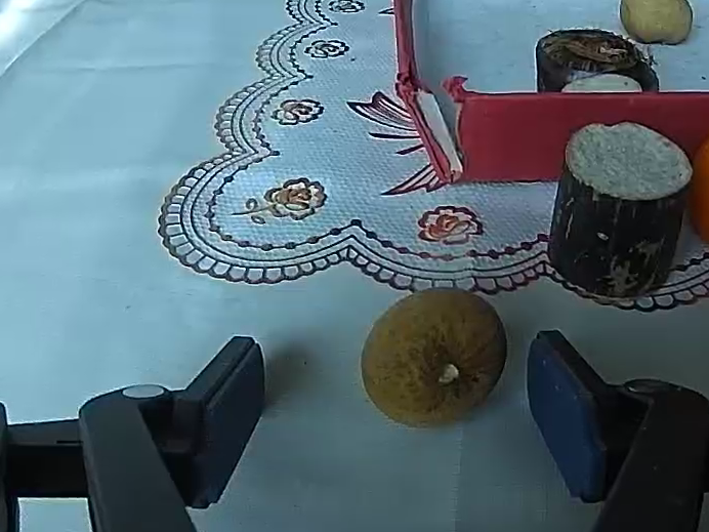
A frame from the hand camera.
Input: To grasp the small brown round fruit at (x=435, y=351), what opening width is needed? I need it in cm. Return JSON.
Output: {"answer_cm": 2.8}
